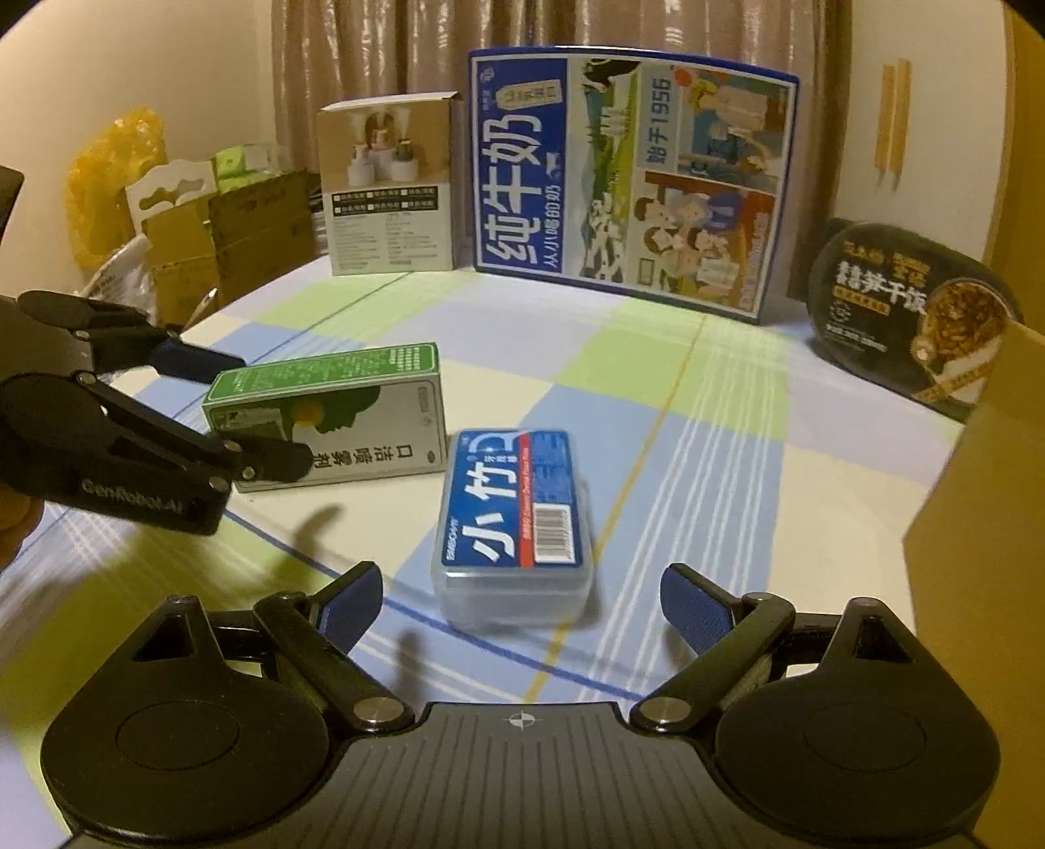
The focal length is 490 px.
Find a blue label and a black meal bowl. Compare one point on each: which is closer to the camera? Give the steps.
Blue label: at (516, 523), depth: about 17.1 cm
Black meal bowl: at (915, 320), depth: about 28.0 cm
Compare the depths: 17.1 < 28.0
Answer: blue label
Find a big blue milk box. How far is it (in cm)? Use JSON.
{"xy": [631, 177], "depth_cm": 35.2}
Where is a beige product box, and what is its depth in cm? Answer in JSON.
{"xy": [386, 190], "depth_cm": 41.1}
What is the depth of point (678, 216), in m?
0.36
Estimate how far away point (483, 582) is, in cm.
15.8
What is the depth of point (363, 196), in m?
0.41
